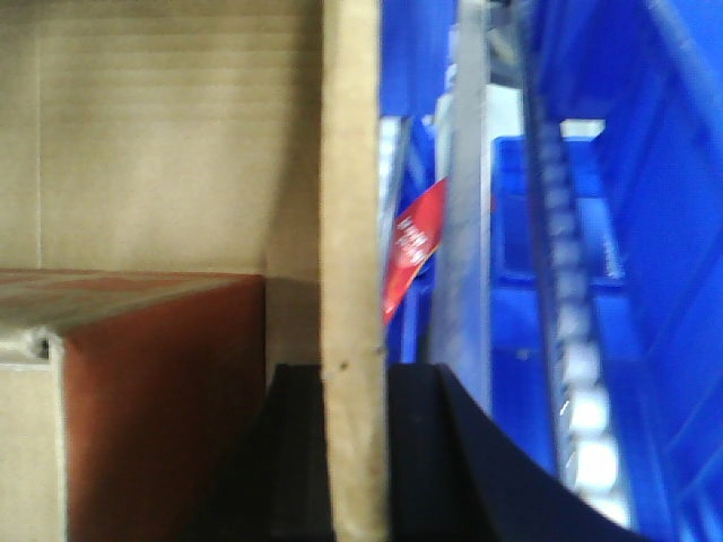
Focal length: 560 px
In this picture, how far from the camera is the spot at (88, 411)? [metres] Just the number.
0.120
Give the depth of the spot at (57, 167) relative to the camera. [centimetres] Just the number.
27.1
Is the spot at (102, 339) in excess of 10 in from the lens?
Nope.
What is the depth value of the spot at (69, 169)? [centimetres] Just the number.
27.0
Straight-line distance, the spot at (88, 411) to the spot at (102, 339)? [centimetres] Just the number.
1.5
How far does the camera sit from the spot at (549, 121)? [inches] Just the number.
23.8
